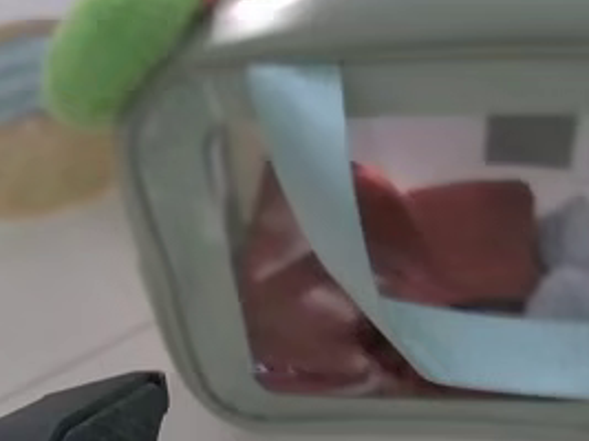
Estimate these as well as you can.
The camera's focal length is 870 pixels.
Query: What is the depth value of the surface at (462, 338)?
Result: roughly 269 millimetres
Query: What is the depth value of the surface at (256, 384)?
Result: roughly 297 millimetres
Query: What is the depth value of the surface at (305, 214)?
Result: roughly 235 millimetres
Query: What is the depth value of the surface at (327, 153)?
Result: roughly 224 millimetres
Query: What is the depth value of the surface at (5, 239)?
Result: roughly 408 millimetres
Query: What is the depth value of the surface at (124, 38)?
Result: roughly 210 millimetres
